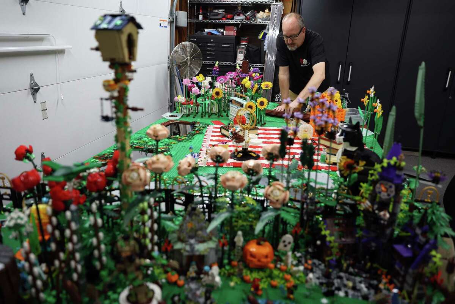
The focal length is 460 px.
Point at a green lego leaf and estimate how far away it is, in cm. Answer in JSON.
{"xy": [420, 96], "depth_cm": 139.0}
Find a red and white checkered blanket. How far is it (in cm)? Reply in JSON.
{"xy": [266, 139], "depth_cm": 258.4}
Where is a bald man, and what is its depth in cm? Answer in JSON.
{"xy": [300, 61], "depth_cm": 329.8}
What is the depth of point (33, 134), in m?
2.557
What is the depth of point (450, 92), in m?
4.192
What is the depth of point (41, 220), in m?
1.443
